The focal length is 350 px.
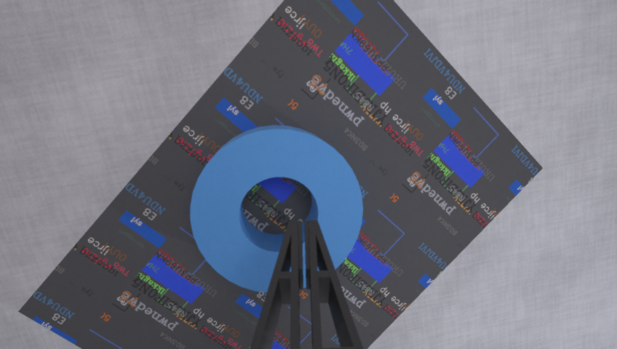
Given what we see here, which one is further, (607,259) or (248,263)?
(607,259)

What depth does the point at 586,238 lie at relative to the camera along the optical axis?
22.7 cm

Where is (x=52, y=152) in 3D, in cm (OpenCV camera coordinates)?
(-12.9, -1.1, 17.4)

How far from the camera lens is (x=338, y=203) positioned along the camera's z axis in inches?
5.61

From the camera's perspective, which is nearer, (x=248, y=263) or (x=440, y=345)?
(x=248, y=263)

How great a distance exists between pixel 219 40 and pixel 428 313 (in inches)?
8.08

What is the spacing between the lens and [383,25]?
0.148 metres

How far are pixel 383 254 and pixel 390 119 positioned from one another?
66 millimetres

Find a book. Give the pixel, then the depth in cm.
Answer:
(337, 95), 15.2 cm

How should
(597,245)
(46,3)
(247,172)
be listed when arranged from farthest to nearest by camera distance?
(597,245)
(46,3)
(247,172)

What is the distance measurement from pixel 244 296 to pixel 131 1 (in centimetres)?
15.1

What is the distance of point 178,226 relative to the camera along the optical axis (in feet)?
0.510

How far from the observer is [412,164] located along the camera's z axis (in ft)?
0.536

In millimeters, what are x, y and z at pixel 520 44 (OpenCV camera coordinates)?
(118, -72, 193)

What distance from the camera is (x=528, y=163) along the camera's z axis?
0.561 ft

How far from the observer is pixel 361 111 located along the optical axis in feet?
0.508

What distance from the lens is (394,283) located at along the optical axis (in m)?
0.176

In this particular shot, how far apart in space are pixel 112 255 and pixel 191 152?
0.194 ft
